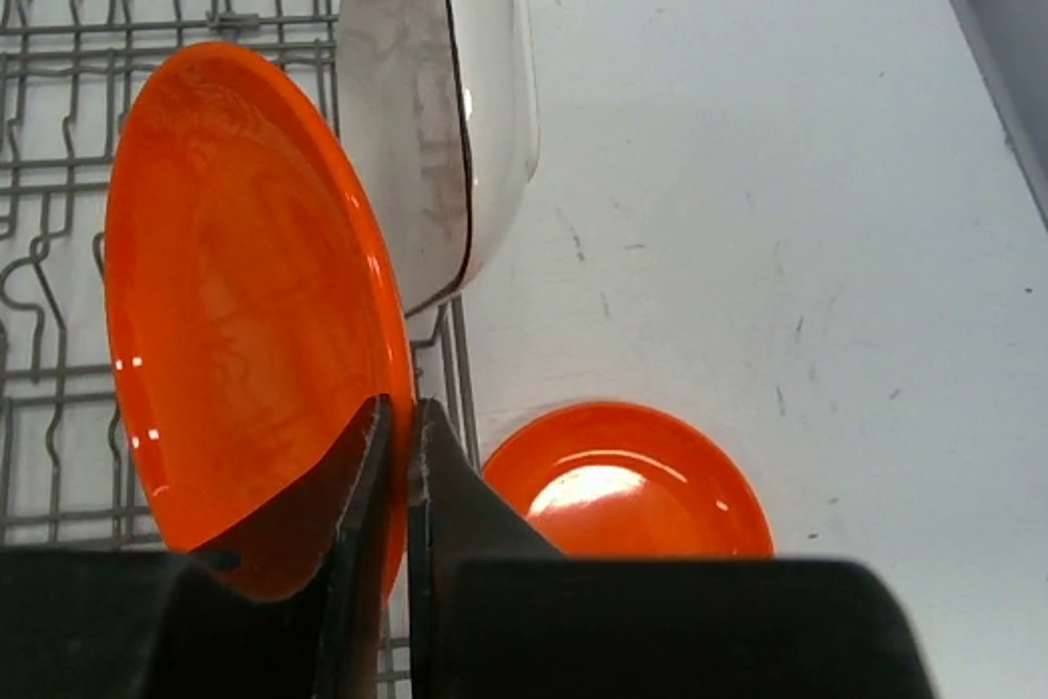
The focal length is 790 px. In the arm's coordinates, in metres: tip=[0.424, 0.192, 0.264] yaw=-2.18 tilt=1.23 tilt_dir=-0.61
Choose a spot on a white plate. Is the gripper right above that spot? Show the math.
White plate: pixel (438, 161)
Going straight down, the gripper lands at: (413, 534)
Gap right in the picture ~ 0.007 m
Gap up in the picture ~ 0.073 m
Picture right, in the arm's axes = (cos(yaw), sin(yaw)) = (cos(-2.18), sin(-2.18)) = (-0.572, -0.820)
Picture up, in the arm's axes = (-sin(yaw), cos(yaw)) = (0.820, -0.572)
Move = gap right * picture right + gap up * picture up = 0.007 * (-0.572, -0.820) + 0.073 * (0.820, -0.572) = (0.056, -0.047) m
Target = tip + move = (0.424, 0.192) + (0.056, -0.047) = (0.480, 0.145) m
Length of the move = sqrt(0.056**2 + (-0.047)**2) = 0.073 m
Lined up (within 0.02 m)? 0.073 >= 0.02, so no
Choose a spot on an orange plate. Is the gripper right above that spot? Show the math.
Orange plate: pixel (611, 477)
Going straight down, the gripper lands at: (413, 534)
Gap right in the picture ~ 0.097 m
Gap up in the picture ~ 0.029 m
Picture right, in the arm's axes = (cos(yaw), sin(yaw)) = (cos(-2.18), sin(-2.18)) = (-0.572, -0.820)
Picture up, in the arm's axes = (-sin(yaw), cos(yaw)) = (0.820, -0.572)
Move = gap right * picture right + gap up * picture up = 0.097 * (-0.572, -0.820) + 0.029 * (0.820, -0.572) = (-0.032, -0.096) m
Target = tip + move = (0.424, 0.192) + (-0.032, -0.096) = (0.392, 0.096) m
Length of the move = sqrt((-0.032)**2 + (-0.096)**2) = 0.101 m
Lined up (within 0.02 m)? 0.101 >= 0.02, so no
